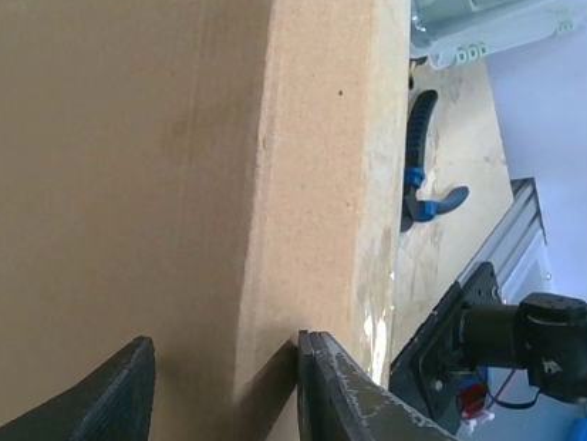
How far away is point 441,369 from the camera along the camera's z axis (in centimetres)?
58.9

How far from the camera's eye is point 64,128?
0.203 metres

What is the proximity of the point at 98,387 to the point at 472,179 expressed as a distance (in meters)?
0.641

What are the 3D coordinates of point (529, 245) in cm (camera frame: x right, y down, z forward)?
(30.8, 3.3, 81.4)

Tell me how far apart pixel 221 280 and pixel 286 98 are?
0.156 ft

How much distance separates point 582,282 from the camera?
854 mm

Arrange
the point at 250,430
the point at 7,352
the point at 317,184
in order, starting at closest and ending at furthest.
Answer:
the point at 250,430 < the point at 317,184 < the point at 7,352

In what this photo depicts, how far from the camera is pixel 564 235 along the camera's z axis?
840 mm

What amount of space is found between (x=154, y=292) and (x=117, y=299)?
0.016m

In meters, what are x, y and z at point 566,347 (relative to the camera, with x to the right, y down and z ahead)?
(0.231, 0.108, 0.524)

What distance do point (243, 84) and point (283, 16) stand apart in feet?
0.065

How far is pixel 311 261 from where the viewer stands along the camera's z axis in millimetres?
155

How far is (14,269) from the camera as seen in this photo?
20.5cm

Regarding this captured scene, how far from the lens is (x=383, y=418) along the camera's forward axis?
0.093 metres

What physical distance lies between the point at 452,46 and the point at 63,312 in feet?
0.963

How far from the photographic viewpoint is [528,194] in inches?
32.35

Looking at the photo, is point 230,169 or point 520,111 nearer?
point 230,169

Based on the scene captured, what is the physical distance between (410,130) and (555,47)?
0.968ft

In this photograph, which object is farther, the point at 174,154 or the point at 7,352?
the point at 7,352

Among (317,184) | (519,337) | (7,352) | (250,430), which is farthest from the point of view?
(519,337)

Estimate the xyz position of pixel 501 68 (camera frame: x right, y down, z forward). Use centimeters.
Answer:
(26.2, -19.1, 79.1)

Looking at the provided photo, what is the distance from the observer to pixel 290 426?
145 mm

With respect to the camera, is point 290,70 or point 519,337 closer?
point 290,70
